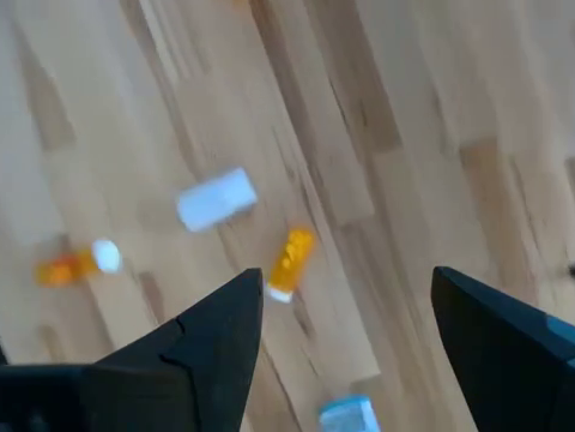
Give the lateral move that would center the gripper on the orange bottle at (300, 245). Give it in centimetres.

2.5 centimetres to the left

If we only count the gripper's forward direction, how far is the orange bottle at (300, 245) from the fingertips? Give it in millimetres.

217 millimetres

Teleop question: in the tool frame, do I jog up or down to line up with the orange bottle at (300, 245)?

down

